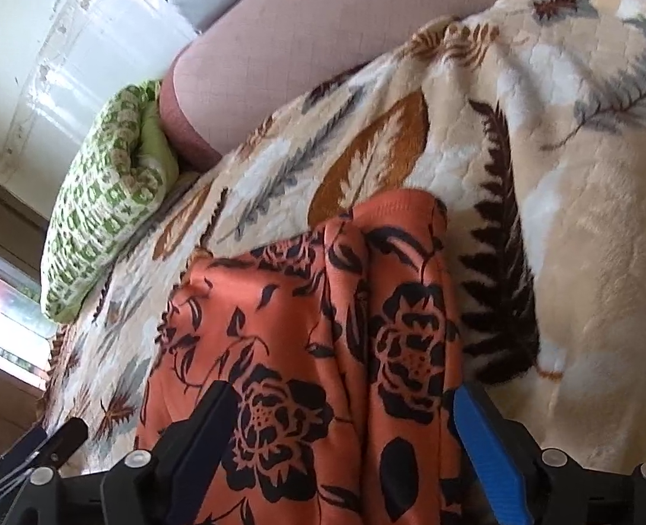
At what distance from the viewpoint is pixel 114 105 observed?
0.67 metres

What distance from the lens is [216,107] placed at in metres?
0.58

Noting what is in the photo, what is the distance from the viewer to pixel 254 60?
0.52m

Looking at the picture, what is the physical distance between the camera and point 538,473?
0.208ft

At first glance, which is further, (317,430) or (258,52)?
(258,52)

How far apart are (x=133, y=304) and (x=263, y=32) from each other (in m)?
0.47

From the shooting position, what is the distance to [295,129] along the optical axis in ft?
1.54

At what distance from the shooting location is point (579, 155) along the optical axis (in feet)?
0.47

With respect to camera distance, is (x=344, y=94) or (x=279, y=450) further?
(x=344, y=94)

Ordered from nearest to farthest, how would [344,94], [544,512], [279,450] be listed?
1. [544,512]
2. [279,450]
3. [344,94]

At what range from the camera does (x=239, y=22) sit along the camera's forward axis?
0.51 metres

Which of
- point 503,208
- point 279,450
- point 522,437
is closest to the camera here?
point 522,437

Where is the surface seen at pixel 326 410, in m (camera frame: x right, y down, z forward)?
(0.001, 0.065, 0.153)

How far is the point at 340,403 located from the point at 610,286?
0.12 metres

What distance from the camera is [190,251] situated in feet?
1.54

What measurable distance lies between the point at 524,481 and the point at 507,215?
0.17m

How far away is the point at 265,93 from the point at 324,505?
0.58 m

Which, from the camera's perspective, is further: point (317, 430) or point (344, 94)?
point (344, 94)

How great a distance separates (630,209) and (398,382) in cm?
12.3

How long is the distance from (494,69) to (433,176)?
12.4 cm

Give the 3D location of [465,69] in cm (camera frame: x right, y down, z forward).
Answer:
(13.3, -18.8, 29.5)

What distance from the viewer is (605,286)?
0.325 ft

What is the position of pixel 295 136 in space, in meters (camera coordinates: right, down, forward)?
(-0.036, -0.160, 0.447)
